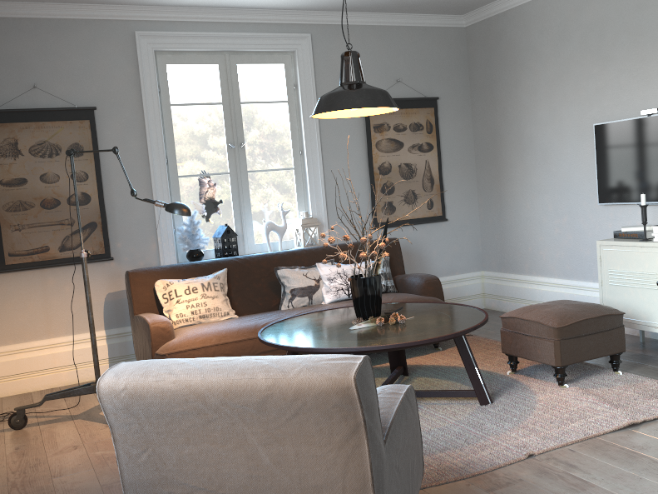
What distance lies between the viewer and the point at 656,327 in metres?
4.54

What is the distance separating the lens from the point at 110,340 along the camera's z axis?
5.62 m

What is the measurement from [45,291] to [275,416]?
392 centimetres

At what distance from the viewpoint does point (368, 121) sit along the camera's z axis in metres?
6.43

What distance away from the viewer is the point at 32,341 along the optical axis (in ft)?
17.7

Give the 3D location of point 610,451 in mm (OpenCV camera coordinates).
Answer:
(1243, 905, 3208)

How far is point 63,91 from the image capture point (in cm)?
545

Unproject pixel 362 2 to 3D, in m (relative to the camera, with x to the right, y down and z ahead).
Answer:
(0.27, -1.98, 5.98)

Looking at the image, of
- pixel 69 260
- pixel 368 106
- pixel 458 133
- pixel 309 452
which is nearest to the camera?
pixel 309 452

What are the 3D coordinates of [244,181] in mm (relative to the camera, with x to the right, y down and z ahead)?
(-692, -537, 6070)

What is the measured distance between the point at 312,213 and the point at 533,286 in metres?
2.02

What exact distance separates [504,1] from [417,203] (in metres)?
1.88

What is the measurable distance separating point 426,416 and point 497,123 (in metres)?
3.49

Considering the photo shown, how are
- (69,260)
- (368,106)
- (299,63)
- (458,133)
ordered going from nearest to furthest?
(368,106), (69,260), (299,63), (458,133)

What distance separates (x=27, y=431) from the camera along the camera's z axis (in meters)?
4.42

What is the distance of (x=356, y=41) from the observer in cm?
640

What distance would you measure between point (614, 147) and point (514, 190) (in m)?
1.26

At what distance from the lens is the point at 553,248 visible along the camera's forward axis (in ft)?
20.0

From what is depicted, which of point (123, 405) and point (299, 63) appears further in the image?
point (299, 63)

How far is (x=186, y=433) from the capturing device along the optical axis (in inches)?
83.9

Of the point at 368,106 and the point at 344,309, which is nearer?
the point at 368,106

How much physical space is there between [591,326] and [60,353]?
3.70m

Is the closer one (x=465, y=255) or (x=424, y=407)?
(x=424, y=407)
